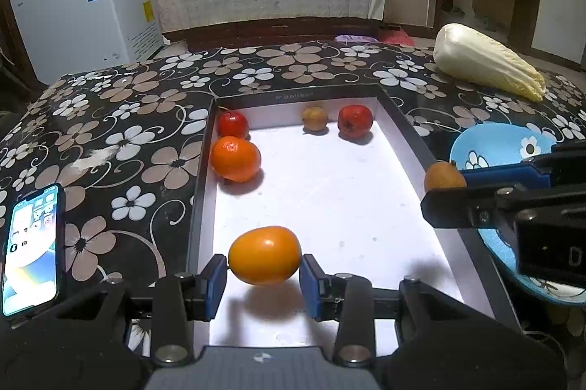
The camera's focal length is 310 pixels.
<question>A helper must lay a rope straight from the camera to one object. Which requires the longest rope, the phone or the small brown fruit at 443,175?
(1) the small brown fruit
(2) the phone</question>
<answer>2</answer>
<question>If this photo were printed on thin paper, held up to a light and viewed from the back, on which side would the phone be: left or right?
(1) right
(2) left</question>
<answer>1</answer>
<question>Would shoving the blue plate at 491,143 rightward bring it closer to the middle of the picture?
(1) yes
(2) no</question>
<answer>2</answer>
<question>Which side of the small brown fruit at 443,175, left or right, should a spoon go if it must sit between the small brown fruit at 443,175 and the phone in the picture?
(1) right
(2) left</question>
<answer>2</answer>
<question>Told to pick the object farther left in the photo, which should the robot choose: the small brown fruit at 443,175 or the orange fruit at 235,158?
(1) the small brown fruit
(2) the orange fruit</question>
<answer>2</answer>
<question>By the rule that equal-sized things look smaller with distance, which of two equal-sized objects at these positions would seem largest, the phone or the small brown fruit at 443,175?
(1) the small brown fruit
(2) the phone</question>
<answer>1</answer>
